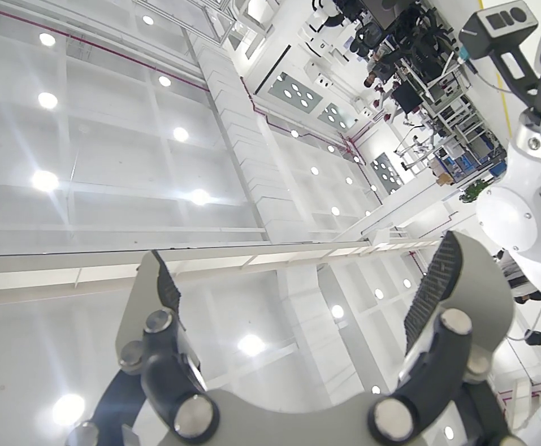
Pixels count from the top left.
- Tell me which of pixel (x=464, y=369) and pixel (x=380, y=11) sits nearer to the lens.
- Pixel (x=464, y=369)
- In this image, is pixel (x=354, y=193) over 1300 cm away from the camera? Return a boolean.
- False
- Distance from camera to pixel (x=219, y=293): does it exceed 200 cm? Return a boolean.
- True
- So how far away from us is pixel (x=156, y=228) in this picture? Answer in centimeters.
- 320 cm
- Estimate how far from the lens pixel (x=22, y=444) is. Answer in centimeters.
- 195 cm
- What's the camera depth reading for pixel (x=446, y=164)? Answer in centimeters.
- 492 cm
